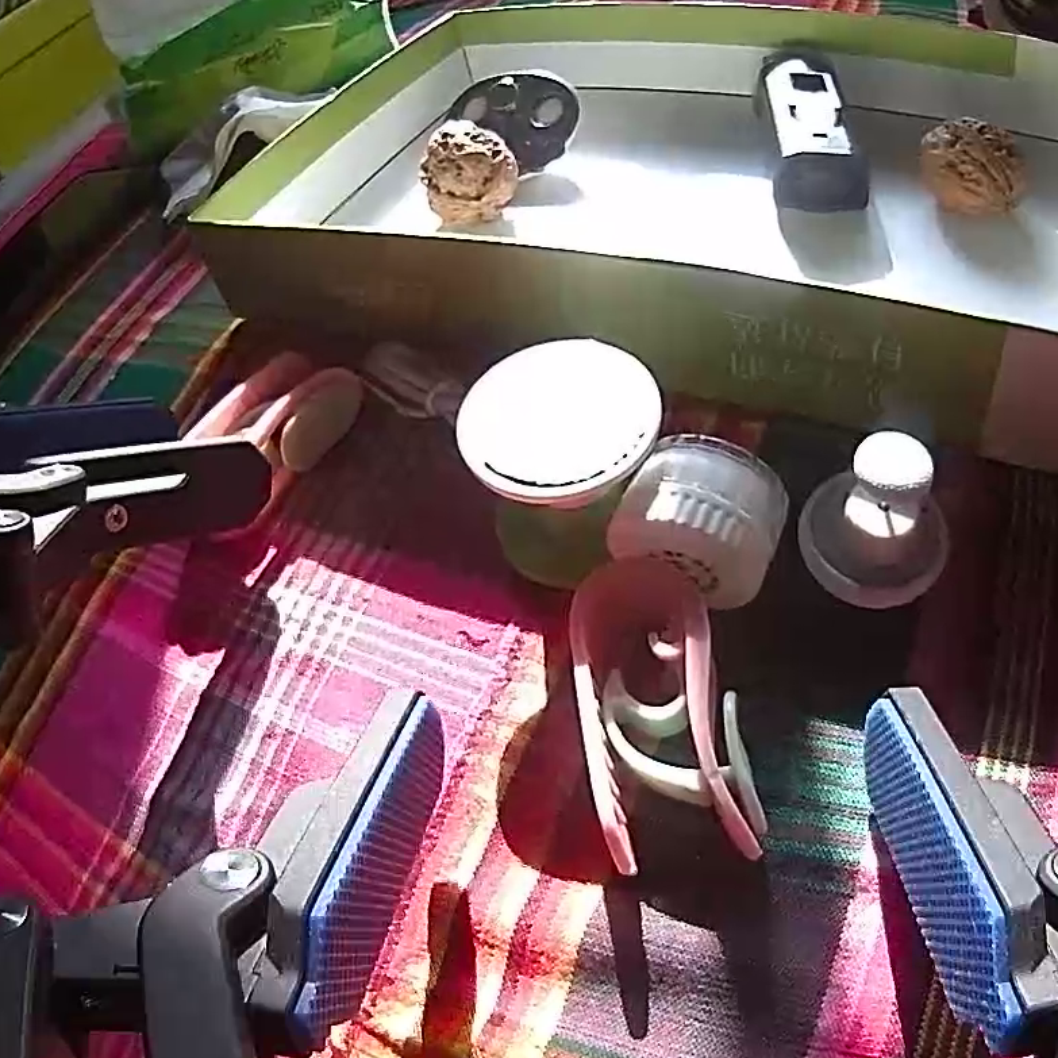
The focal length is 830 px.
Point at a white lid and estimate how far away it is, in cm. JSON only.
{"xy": [558, 419], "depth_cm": 13.5}
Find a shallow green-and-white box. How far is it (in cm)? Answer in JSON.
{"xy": [1039, 333], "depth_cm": 12.7}
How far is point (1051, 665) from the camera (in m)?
0.129
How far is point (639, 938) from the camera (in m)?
0.111
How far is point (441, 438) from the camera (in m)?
0.179
